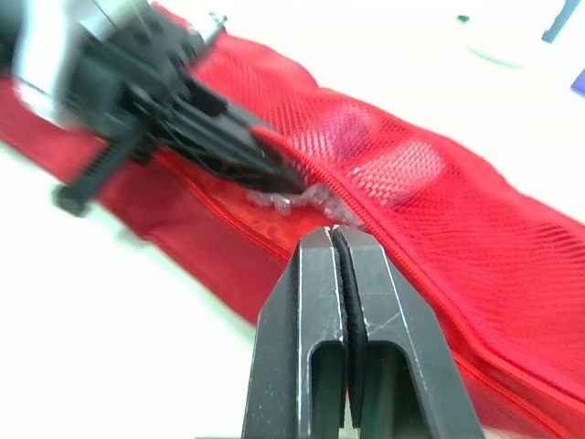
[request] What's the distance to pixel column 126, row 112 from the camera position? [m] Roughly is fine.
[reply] approx. 0.14 m
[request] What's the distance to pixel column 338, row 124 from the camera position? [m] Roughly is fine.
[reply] approx. 0.19 m
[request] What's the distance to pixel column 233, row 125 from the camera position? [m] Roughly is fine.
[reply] approx. 0.15 m
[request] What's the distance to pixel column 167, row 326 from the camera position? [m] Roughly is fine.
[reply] approx. 0.14 m
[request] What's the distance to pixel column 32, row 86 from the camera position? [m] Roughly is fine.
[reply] approx. 0.13 m
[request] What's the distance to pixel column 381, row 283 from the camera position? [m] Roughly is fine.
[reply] approx. 0.07 m
